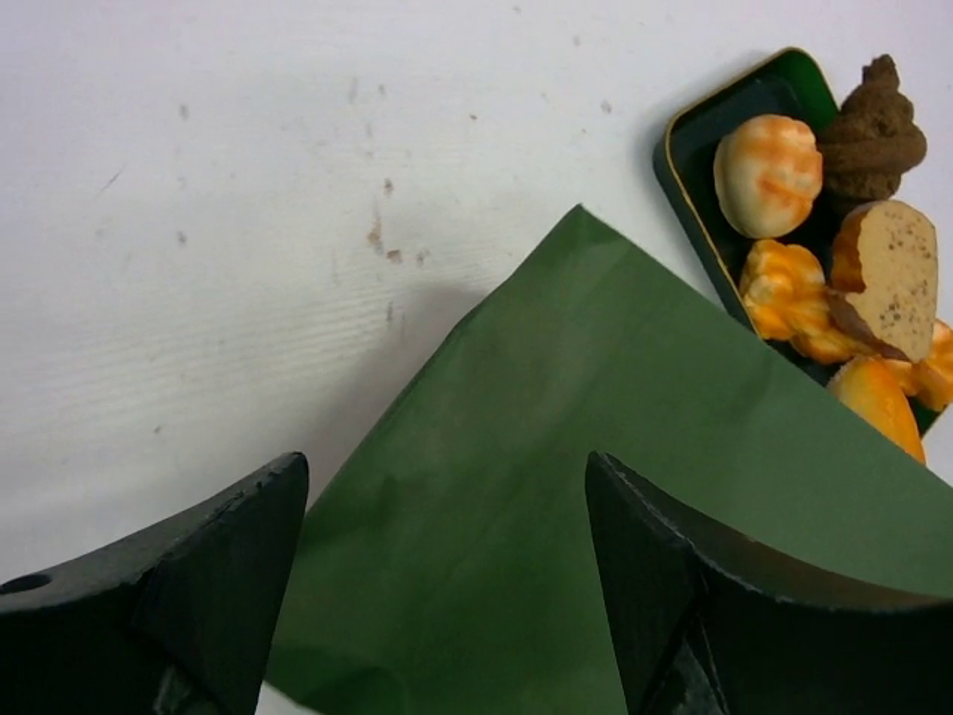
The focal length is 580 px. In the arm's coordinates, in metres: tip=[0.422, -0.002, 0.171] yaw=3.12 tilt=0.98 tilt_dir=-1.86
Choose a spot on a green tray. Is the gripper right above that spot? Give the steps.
Green tray: pixel (688, 142)
Where the gripper would land: (398, 445)
Offset right in the image ≈ 0.229 m
Offset up in the image ≈ 0.199 m
Image right, in the arm's axes = (cos(yaw), sin(yaw)) = (cos(3.12), sin(3.12)) = (-1.000, 0.022)
Image up, in the arm's axes = (-sin(yaw), cos(yaw)) = (-0.022, -1.000)
Move = offset right × image right + offset up × image up = 0.229 × (-1.000, 0.022) + 0.199 × (-0.022, -1.000) = (-0.233, -0.194) m
Target = tip + move = (0.422, -0.002) + (-0.233, -0.194) = (0.189, -0.196) m
Length of the move = √((-0.233)² + (-0.194)²) = 0.303 m
Lined up (within 0.02 m)? 0.303 ≥ 0.02, so no
